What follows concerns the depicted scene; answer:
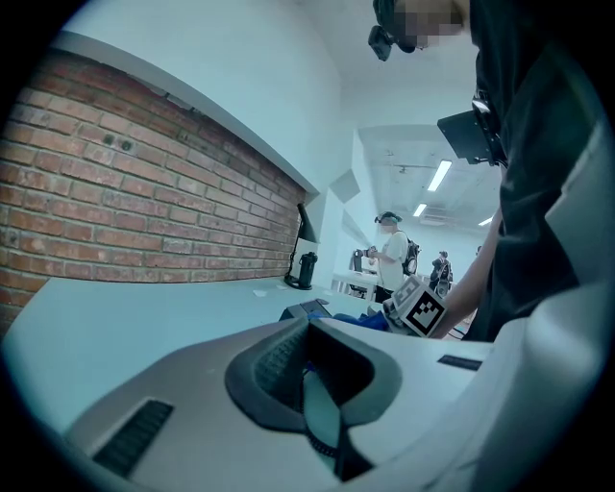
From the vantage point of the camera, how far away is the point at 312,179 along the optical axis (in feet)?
3.057

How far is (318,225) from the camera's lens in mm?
1076

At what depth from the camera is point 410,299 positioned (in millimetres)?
189

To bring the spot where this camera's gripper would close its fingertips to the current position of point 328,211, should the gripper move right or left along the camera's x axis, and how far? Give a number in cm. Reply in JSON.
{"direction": "right", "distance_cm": 15.0}

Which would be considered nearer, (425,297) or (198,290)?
(425,297)

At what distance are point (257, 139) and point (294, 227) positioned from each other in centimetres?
64.0

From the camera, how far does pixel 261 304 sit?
502 millimetres

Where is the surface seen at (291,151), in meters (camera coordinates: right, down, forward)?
(-0.091, -0.519, 0.716)

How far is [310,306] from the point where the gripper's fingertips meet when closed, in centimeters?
26.5

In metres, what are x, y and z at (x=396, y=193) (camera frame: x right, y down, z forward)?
(2.751, -1.617, 3.983)

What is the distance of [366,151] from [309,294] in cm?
316.9

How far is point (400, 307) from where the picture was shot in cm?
20.0

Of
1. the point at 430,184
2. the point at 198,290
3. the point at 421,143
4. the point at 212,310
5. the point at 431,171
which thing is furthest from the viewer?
the point at 430,184

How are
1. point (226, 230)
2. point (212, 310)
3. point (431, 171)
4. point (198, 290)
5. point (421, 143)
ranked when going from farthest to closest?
1. point (431, 171)
2. point (421, 143)
3. point (226, 230)
4. point (198, 290)
5. point (212, 310)

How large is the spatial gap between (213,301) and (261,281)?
36.9 centimetres

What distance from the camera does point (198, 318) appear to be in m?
0.307

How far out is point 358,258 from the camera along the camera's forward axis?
2.576 meters

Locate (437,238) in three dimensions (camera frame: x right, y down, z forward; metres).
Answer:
(4.686, -0.237, 4.227)

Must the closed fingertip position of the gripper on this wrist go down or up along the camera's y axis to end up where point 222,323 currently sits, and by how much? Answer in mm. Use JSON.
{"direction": "down", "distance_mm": 155}

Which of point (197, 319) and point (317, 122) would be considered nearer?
point (197, 319)

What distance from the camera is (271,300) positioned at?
55.7 cm

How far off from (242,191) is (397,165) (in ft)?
11.707

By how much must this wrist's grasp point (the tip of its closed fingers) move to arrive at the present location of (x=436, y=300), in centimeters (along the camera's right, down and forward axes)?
(19.1, 3.2, 6.3)

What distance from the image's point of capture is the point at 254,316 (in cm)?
40.5

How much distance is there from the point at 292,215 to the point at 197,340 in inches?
36.10

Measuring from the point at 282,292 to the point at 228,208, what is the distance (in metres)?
0.475
